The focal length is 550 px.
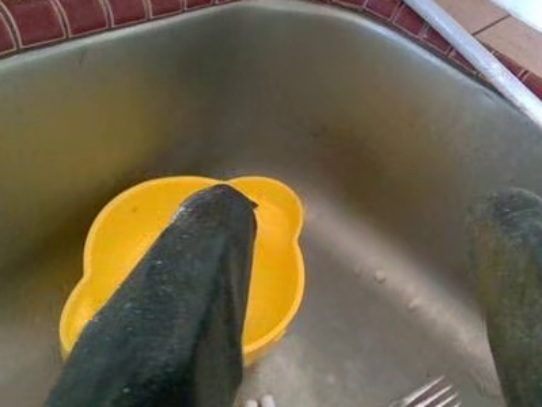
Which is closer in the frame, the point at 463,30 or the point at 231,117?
the point at 463,30

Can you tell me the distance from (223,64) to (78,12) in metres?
0.088

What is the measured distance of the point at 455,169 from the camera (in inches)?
11.70

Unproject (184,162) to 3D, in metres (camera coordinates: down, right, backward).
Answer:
(-0.023, -0.048, -0.309)

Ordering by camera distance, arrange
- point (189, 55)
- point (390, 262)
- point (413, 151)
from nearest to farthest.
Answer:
1. point (189, 55)
2. point (413, 151)
3. point (390, 262)

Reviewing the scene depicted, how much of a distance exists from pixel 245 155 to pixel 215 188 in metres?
0.249

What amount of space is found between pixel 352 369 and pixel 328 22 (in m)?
0.194

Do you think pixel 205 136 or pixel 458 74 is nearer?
pixel 458 74

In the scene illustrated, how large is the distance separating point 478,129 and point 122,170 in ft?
0.604

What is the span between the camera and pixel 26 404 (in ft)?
0.852

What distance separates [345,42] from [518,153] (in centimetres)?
10.9

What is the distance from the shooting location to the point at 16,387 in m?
0.263

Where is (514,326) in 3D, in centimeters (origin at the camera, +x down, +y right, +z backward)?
(1.7, 3.4, -7.3)

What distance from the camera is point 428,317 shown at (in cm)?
33.8

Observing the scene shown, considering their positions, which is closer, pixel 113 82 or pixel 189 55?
pixel 113 82

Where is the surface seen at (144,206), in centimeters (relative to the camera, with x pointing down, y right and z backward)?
(0.1, -6.4, -28.4)

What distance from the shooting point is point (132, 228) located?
27.9cm

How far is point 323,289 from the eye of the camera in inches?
13.32

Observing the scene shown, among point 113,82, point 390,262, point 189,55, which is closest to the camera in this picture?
point 113,82

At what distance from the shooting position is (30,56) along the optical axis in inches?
7.78

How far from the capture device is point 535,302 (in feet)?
0.228

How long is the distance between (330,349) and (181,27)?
192 millimetres

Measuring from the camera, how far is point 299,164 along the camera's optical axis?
34.5cm
